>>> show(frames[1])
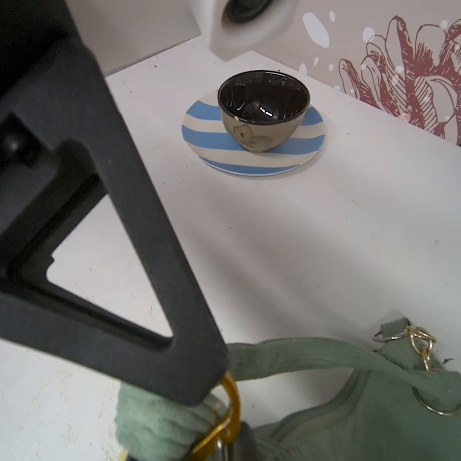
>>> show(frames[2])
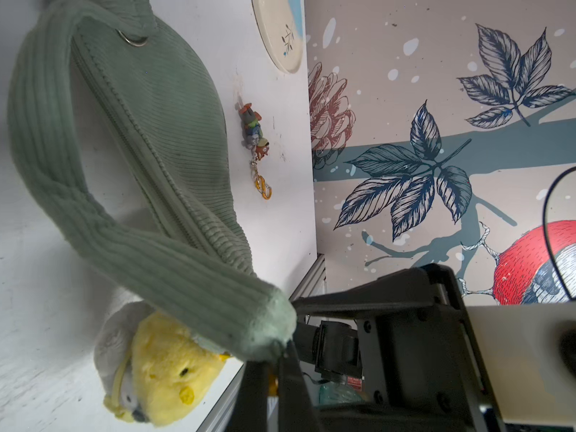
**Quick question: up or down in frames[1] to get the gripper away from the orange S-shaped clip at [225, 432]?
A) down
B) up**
A

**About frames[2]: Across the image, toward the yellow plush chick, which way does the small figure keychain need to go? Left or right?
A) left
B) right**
A

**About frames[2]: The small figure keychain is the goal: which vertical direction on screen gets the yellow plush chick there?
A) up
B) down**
A

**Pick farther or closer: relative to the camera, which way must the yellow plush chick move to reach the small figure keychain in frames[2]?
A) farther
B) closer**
A

